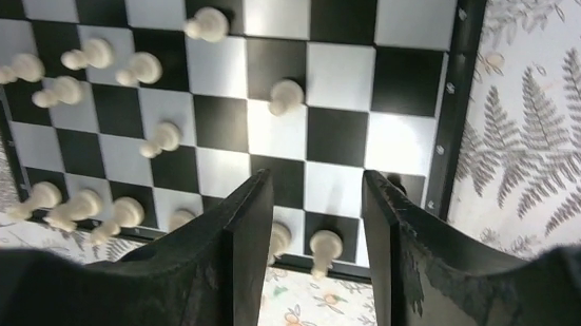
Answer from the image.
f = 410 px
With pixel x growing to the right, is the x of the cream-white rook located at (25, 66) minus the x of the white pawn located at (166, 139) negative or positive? negative
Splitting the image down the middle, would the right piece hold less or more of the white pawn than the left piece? less
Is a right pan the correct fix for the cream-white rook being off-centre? no
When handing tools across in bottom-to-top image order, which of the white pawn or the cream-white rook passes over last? the cream-white rook
